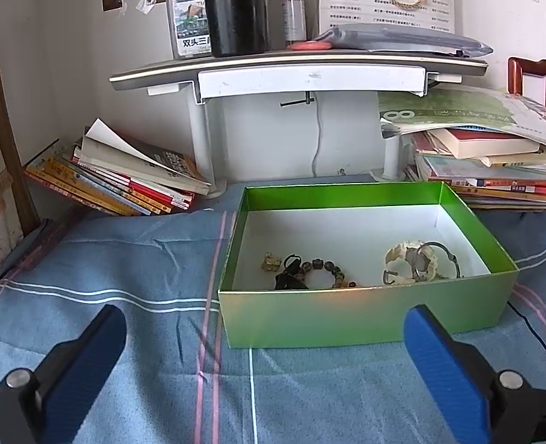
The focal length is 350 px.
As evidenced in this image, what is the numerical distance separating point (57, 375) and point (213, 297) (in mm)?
306

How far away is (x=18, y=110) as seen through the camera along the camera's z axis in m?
0.451

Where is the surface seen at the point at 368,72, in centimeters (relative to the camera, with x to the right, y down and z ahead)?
(10.1, -15.4, 32.4)

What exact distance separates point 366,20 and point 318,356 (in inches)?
18.11

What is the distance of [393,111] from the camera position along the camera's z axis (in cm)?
43.1

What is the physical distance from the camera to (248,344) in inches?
11.93

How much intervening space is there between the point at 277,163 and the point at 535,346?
1.801ft

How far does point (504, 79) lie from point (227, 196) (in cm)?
66.4

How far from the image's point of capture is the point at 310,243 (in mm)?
445

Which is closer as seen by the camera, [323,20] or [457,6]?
[323,20]

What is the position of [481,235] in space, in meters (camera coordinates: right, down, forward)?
(0.229, 0.017, 0.329)

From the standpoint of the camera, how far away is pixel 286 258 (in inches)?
16.58

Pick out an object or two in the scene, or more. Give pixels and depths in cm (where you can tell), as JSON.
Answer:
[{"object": "dark beaded bracelet", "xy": [328, 274]}, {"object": "thin metal hoop bracelet", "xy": [420, 262]}, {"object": "blue striped cloth", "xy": [152, 414], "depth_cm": 24.0}]

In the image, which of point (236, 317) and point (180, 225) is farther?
point (180, 225)

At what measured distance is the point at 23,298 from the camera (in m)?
0.363

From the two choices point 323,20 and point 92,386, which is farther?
point 323,20

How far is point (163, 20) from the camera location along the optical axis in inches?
20.57

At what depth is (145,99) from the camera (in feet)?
1.946
